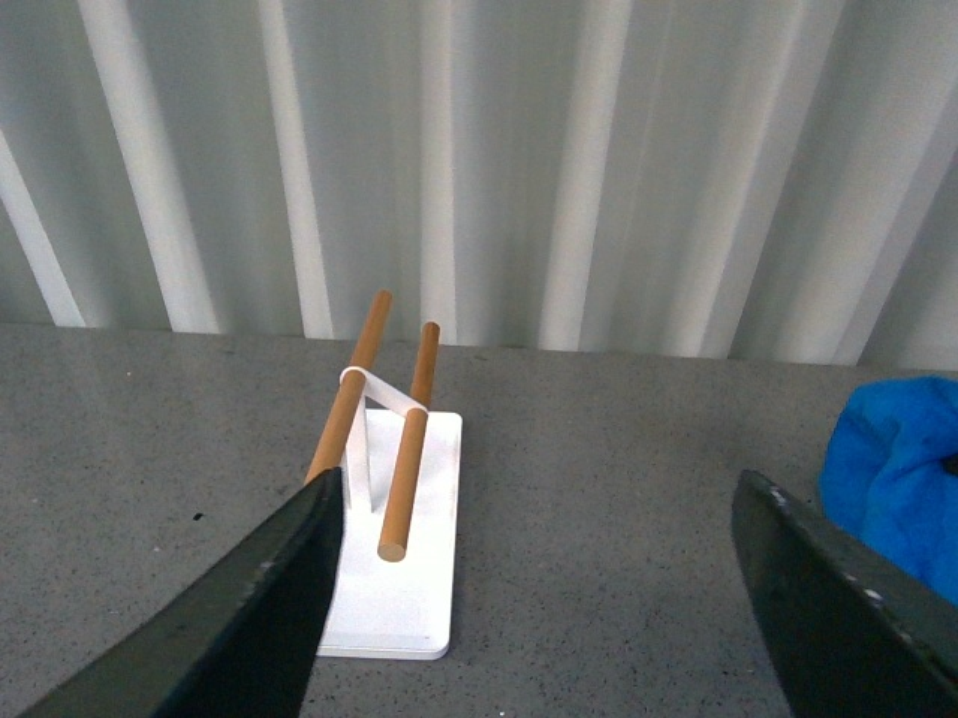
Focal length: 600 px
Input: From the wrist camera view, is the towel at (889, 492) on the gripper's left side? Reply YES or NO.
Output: NO
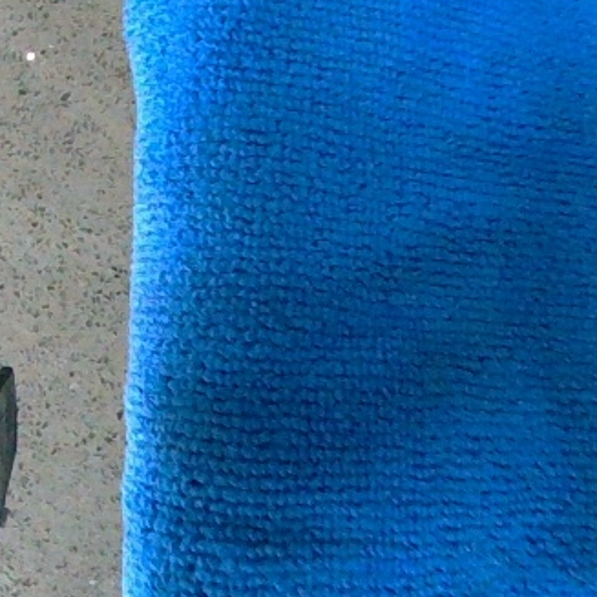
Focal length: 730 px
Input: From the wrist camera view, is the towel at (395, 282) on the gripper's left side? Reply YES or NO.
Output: NO
